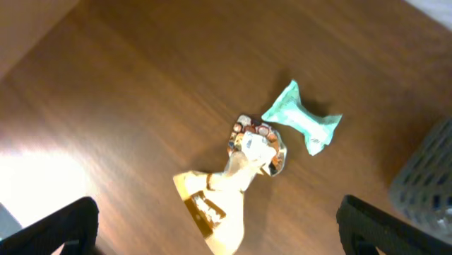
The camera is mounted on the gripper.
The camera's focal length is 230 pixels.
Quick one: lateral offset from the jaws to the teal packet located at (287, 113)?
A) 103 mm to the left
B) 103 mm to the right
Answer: B)
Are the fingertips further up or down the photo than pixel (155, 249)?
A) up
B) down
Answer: A)
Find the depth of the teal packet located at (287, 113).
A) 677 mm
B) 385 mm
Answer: B)
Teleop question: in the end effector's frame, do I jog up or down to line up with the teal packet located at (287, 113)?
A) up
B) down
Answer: B)
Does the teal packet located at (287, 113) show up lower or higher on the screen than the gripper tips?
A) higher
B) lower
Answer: A)
